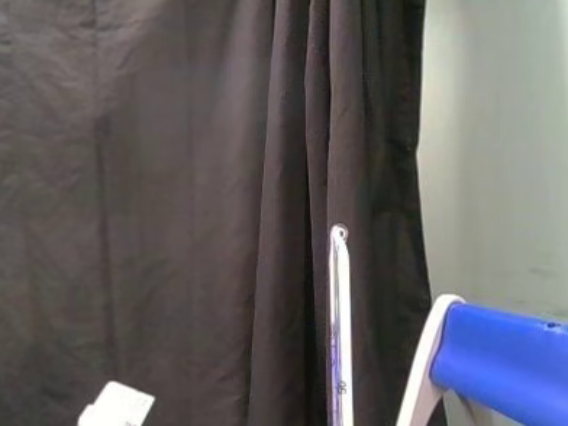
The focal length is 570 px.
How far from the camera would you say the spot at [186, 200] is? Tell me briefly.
The camera sees the spot at [186, 200] at a depth of 119.1 cm.
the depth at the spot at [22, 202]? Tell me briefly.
The spot at [22, 202] is at a depth of 124.4 cm.
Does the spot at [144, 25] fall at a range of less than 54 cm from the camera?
no
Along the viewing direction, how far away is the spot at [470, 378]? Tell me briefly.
The camera sees the spot at [470, 378] at a depth of 41.9 cm.
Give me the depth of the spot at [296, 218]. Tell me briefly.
The z-distance from the camera to the spot at [296, 218] is 102.6 cm.
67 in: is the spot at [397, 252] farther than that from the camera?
no
